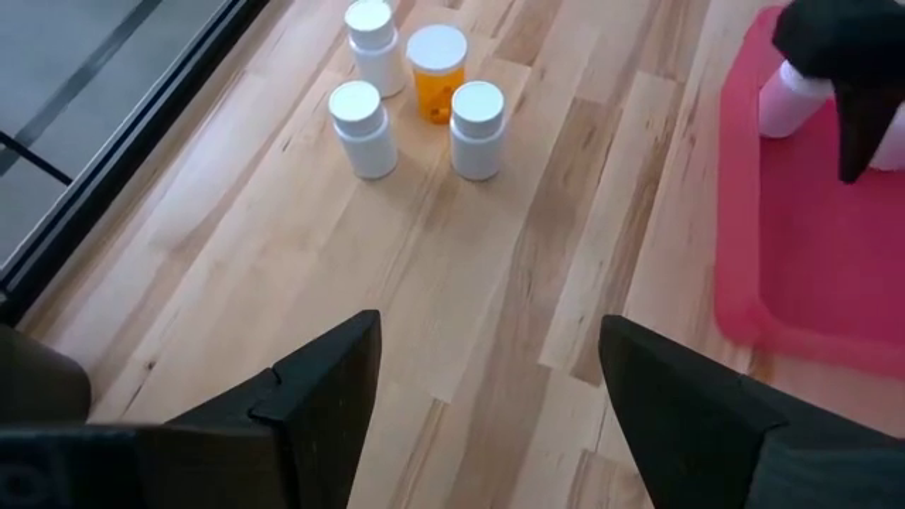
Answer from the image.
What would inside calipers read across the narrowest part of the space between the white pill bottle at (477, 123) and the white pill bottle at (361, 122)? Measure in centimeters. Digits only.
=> 4.3
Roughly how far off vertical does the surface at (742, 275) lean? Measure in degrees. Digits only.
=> 8
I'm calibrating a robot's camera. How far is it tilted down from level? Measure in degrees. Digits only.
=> 67
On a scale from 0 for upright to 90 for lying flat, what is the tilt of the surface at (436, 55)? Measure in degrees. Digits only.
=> 88
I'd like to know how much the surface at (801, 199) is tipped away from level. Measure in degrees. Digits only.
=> 0
